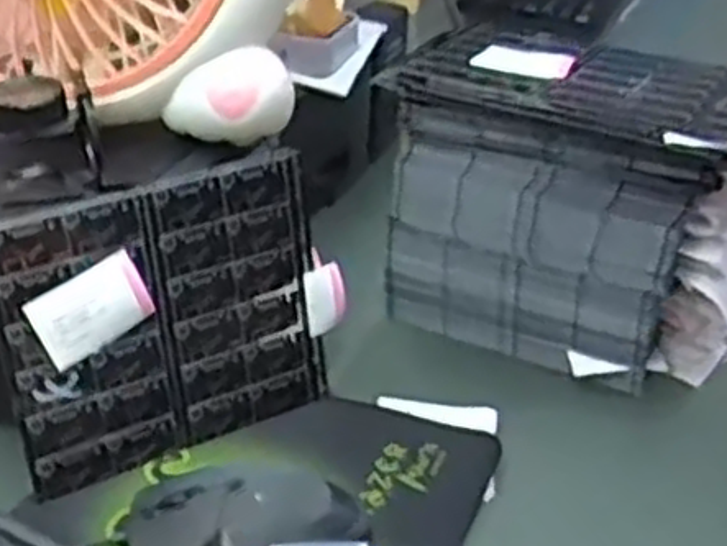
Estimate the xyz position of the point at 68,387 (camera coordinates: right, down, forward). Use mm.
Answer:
(-146, 57, 530)

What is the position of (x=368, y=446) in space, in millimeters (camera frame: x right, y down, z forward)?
(3, 95, 586)

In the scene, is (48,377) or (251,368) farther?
(251,368)

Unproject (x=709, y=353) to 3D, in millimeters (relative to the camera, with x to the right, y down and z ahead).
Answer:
(211, 50, 670)

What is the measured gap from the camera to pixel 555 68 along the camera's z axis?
654mm

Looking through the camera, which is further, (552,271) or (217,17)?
(552,271)

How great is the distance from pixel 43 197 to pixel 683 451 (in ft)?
1.275

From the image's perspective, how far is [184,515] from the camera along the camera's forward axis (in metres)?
0.501

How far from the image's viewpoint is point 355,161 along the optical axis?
0.828 m

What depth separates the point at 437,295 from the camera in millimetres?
688

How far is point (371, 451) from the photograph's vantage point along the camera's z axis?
583 mm

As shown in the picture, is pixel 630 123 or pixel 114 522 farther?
pixel 630 123

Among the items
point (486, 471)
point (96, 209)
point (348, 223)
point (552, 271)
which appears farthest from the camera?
point (348, 223)

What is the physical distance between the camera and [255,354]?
590mm

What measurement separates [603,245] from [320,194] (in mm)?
254

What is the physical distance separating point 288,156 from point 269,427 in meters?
0.148

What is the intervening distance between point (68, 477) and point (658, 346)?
355mm

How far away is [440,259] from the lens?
67.8 cm

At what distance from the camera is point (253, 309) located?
0.584 metres

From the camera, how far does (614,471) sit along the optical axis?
2.031 ft

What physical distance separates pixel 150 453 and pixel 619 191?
0.297 m

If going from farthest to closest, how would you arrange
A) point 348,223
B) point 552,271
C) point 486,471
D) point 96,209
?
1. point 348,223
2. point 552,271
3. point 486,471
4. point 96,209

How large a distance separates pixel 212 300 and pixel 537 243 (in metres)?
0.200
